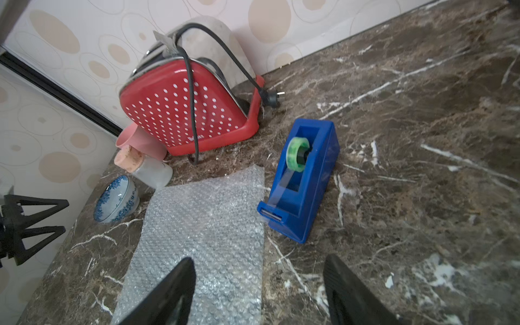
[request] In this view, are the fingertips located to the left of the bubble wrap at 203,222?
A) Yes
B) No
[reply] B
[request] Which way — left or right — should the gripper slide to line up with the blue tape dispenser?
A) left
B) right
[reply] B
[request] Is advancing the gripper 220 millimetres too little to take its fingertips up to the blue tape dispenser?
A) Yes
B) No
[reply] B
[request] Which is it for the bubble wrap at 203,222 to reach the blue tape dispenser: farther from the camera, or closer to it?
A) closer
B) farther
[reply] A
